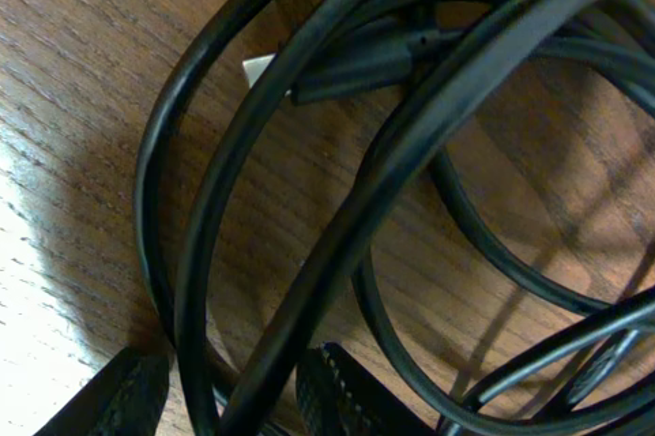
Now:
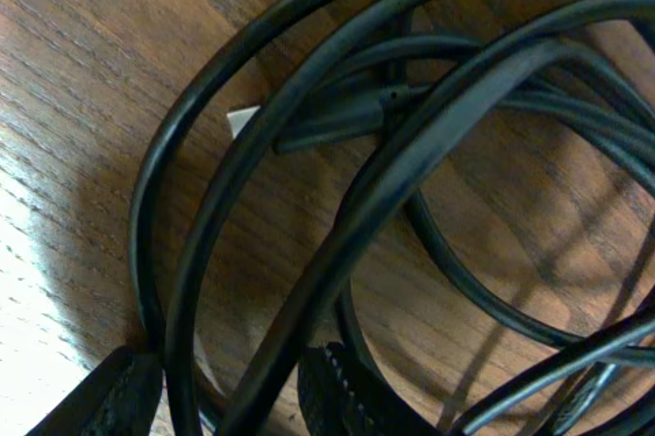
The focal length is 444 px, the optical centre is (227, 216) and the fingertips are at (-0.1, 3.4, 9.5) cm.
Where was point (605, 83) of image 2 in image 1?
[647, 31]
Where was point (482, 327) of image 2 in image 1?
[501, 293]
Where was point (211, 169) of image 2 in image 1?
[225, 122]
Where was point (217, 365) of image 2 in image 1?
[229, 330]
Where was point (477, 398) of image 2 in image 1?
[492, 366]
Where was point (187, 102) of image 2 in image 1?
[200, 48]
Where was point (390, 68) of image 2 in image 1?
[418, 12]
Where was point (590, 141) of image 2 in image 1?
[628, 95]
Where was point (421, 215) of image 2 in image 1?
[446, 176]
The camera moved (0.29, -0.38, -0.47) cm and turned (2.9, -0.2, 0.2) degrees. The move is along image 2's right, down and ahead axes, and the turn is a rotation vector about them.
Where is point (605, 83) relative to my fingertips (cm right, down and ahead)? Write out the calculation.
Same point in image 1: (647, 31)
Lens distortion: small
Without the rotation = (647, 31) rotated by (-2.9, 0.2, -0.2) degrees = (641, 55)
Parallax in x = 641 - 605 = 36 px
Pixels from centre = 641 - 227 = 414 px
Depth = (focal length * move right - pixels from centre * move ahead) / parallax = (444 * 0.29 - 414 * (-0.47)) / 36 = (128.76 - (-194.58)) / 36 = 323.34 / 36 = 9.0 cm
Right of the camera = (x - centre x) * depth / focal length = (605 - 227) * 9.0 / 444 = 7.7 cm
Down from the camera = (y - centre y) * depth / focal length = (83 - 216) * 9.0 / 444 = -2.7 cm
From the fingertips = (right, down, depth) - fingertips = (7.7, -2.7, 9.0) - (-0.1, 3.4, 9.5) = (7.8, -6.1, -0.5) cm
Between the fingers? no
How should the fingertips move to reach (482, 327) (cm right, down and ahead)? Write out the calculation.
Same point in image 1: (501, 293)
Lens distortion: small
Without the rotation = (501, 293) rotated by (-2.9, 0.2, -0.2) degrees = (506, 316)
Parallax in x = 506 - 482 = 24 px
Pixels from centre = 506 - 227 = 279 px
Depth = (focal length * move right - pixels from centre * move ahead) / parallax = (444 * 0.29 - 279 * (-0.47)) / 24 = (128.76 - (-131.13)) / 24 = 259.89 / 24 = 10.8 cm
Right of the camera = (x - centre x) * depth / focal length = (482 - 227) * 10.8 / 444 = 6.2 cm
Down from the camera = (y - centre y) * depth / focal length = (327 - 216) * 10.8 / 444 = 2.7 cm
From the fingertips = (right, down, depth) - fingertips = (6.2, 2.7, 10.8) - (-0.1, 3.4, 9.5) = (6.3, -0.7, 1.3) cm
Between the fingers? no
